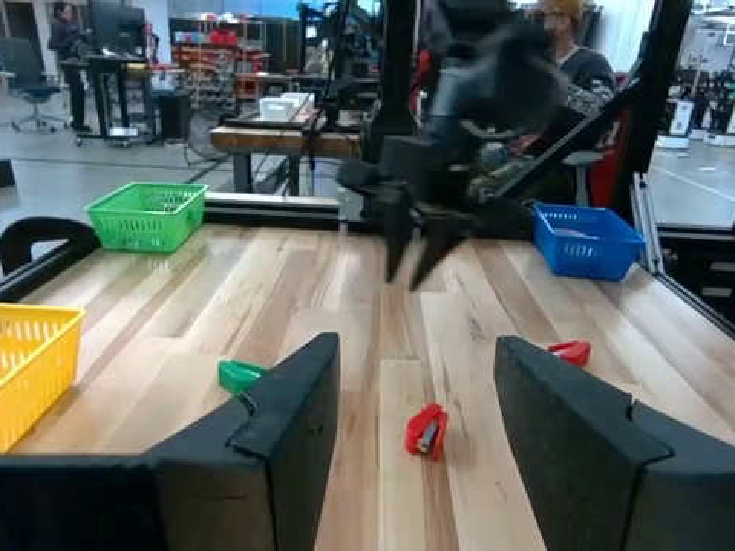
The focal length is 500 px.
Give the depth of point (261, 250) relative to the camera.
The z-distance from the camera to point (261, 250) is 66.9 cm.

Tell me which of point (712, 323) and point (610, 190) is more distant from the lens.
Of point (712, 323) and point (610, 190), the one with the larger depth is point (610, 190).

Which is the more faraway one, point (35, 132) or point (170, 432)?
Comparing point (35, 132) with point (170, 432), the object at greater depth is point (35, 132).

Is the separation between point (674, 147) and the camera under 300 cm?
no

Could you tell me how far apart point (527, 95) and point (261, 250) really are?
Taking depth into account, point (527, 95) and point (261, 250) are 41.0 cm apart.

